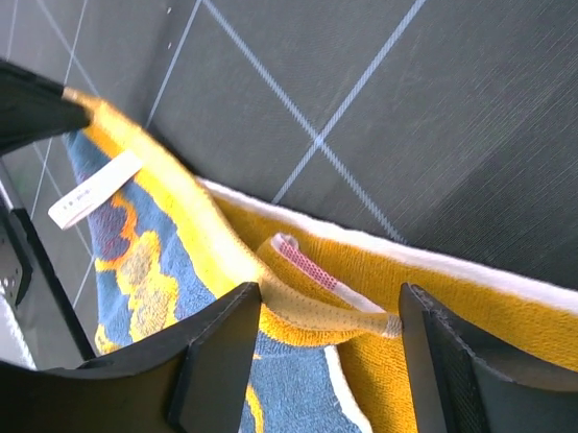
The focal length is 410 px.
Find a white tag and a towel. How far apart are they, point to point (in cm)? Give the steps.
White tag: at (96, 190), depth ≈ 22.7 cm
Towel: at (330, 428), depth ≈ 17.1 cm
Offset across the image ≈ 17.0 cm
Depth offset = 22.7 − 17.1 = 5.6 cm
Distance = √(offset across the image² + depth offset²) = √(17.0² + 5.6²) = 17.9 cm
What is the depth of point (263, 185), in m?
0.193
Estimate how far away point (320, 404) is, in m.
0.173
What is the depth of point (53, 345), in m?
0.391
